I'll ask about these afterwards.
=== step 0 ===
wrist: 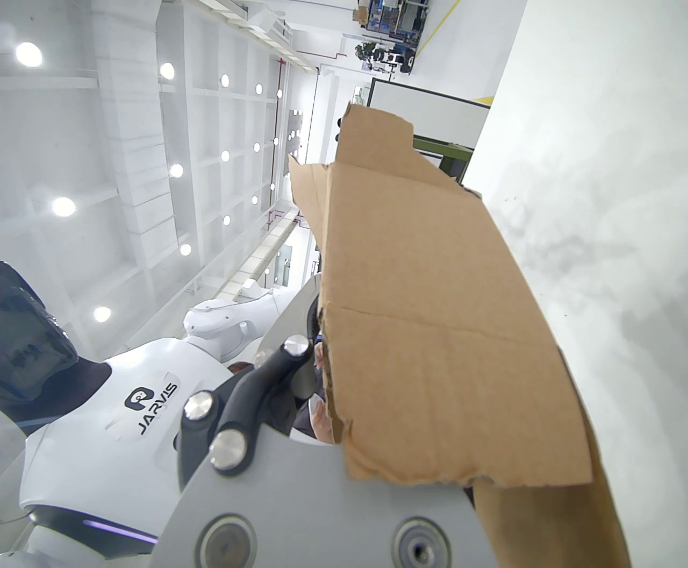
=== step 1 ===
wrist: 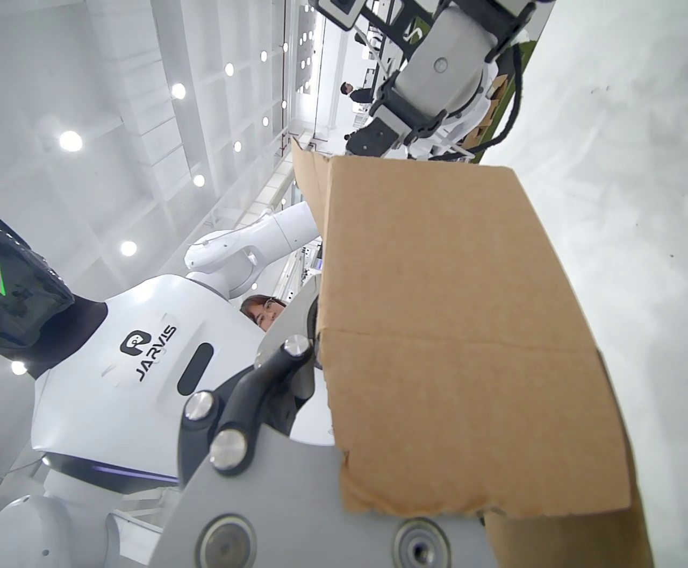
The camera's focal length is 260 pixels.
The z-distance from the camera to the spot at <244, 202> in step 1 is 6.41 metres.
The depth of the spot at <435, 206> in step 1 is 0.08 metres.
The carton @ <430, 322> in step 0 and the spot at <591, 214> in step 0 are 0.29 metres apart.
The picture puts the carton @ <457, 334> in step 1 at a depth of 0.06 metres.
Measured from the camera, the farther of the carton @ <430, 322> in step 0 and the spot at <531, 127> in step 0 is the spot at <531, 127> in step 0.
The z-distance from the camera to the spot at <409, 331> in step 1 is 0.06 metres.
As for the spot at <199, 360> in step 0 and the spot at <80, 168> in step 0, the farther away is the spot at <80, 168> in step 0.
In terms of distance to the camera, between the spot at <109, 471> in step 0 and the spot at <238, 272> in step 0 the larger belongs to the spot at <238, 272> in step 0.
